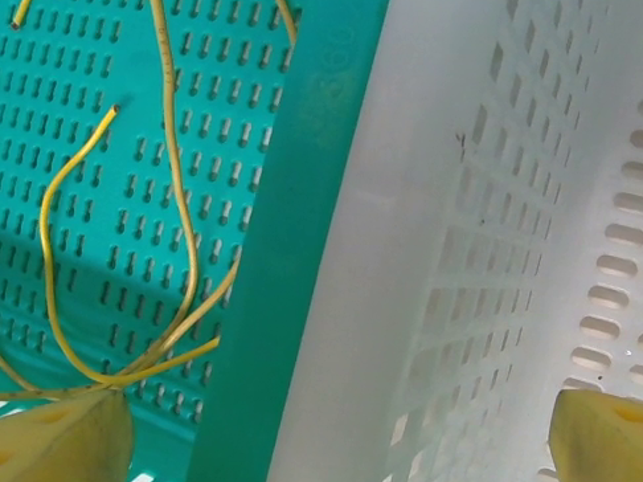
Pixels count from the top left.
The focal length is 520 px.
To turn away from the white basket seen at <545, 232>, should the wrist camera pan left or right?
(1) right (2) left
(2)
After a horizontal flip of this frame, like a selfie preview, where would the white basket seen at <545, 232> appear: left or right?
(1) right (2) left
(2)
